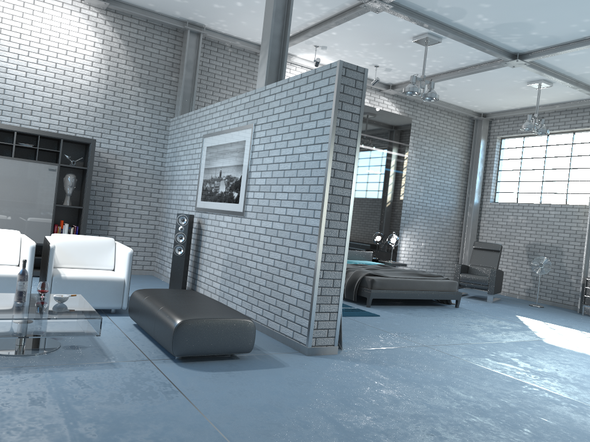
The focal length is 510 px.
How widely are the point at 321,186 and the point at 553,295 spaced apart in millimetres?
7732

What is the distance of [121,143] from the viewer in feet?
25.4

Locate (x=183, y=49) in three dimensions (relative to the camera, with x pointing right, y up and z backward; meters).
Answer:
(-1.74, 2.68, -7.98)

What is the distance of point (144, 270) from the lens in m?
8.03

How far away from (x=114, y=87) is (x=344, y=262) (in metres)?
5.06

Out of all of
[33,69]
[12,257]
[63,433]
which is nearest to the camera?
[63,433]

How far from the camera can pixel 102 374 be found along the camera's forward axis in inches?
129

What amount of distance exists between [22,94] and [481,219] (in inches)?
371

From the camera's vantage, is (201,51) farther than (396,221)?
No

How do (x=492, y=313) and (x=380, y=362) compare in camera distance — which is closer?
(x=380, y=362)

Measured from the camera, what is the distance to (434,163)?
11.2 meters

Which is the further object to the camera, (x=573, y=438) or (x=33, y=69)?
(x=33, y=69)

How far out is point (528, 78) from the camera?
884 centimetres

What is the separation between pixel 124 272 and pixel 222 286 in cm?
119

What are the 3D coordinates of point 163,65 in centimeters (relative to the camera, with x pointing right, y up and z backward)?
(-205, 243, -801)

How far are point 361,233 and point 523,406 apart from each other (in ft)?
21.6

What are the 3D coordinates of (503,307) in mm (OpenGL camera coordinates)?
(3686, -1520, -9017)

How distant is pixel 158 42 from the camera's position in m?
7.94

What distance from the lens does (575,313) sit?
9250 millimetres

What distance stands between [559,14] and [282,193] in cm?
431

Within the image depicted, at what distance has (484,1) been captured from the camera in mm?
6169

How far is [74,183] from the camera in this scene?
699cm

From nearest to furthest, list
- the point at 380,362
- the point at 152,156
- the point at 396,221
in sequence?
the point at 380,362 → the point at 152,156 → the point at 396,221
